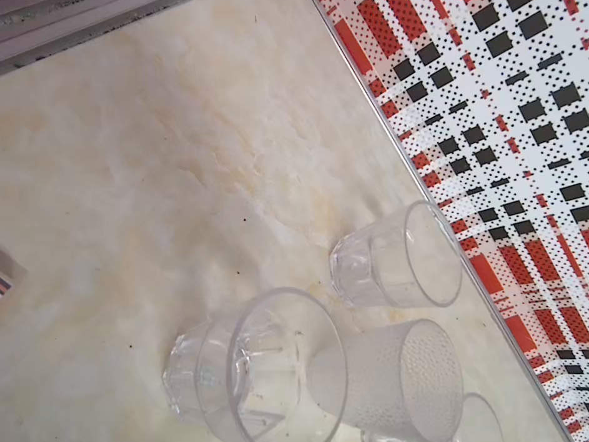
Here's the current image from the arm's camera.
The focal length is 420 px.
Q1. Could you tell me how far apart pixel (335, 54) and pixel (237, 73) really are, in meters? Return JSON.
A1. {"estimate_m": 0.158}

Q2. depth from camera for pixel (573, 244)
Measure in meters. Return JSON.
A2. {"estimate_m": 0.551}

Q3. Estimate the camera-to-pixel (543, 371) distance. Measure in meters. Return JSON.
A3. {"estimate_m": 0.682}

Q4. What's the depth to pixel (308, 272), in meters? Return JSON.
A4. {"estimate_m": 0.376}

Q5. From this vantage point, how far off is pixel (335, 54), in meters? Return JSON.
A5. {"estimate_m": 0.490}

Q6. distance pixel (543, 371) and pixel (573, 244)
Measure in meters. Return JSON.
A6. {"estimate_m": 0.241}

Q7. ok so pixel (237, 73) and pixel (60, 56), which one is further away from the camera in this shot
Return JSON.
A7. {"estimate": "pixel (237, 73)"}

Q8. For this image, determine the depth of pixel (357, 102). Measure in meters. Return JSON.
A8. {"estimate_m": 0.497}

